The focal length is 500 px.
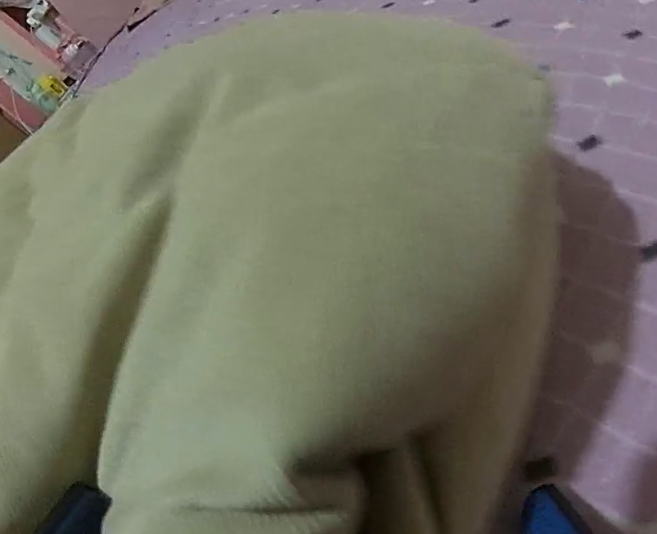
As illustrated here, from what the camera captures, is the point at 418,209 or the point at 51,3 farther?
the point at 51,3

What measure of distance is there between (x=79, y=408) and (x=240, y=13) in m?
0.557

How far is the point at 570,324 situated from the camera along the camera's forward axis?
4.93 inches

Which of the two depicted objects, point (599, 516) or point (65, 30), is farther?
point (65, 30)

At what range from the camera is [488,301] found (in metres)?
0.088

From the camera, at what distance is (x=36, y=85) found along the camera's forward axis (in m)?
1.760

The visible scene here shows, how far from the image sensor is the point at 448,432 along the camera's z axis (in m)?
0.093

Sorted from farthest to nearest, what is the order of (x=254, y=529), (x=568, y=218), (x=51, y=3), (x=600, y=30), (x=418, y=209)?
(x=51, y=3), (x=600, y=30), (x=568, y=218), (x=418, y=209), (x=254, y=529)

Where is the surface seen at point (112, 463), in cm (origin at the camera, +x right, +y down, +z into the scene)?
(-4.4, 3.9, 9.1)

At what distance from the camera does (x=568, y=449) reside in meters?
0.106

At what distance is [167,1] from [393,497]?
1350 mm

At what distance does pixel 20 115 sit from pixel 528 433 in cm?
237.6

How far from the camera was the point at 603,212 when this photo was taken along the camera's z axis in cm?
13.7

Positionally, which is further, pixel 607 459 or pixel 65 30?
pixel 65 30

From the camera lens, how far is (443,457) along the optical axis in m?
0.092

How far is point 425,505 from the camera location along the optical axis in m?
0.088

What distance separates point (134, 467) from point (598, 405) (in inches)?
4.18

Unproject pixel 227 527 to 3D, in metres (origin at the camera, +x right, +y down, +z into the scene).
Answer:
(-0.016, 0.041, 0.072)

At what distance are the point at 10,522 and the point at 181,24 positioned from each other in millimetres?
842

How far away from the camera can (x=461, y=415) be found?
0.094m

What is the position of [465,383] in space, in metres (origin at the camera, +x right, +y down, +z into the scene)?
(0.025, 0.021, 0.090)

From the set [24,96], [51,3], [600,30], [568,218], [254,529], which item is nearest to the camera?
[254,529]

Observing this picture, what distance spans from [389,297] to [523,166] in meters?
0.042
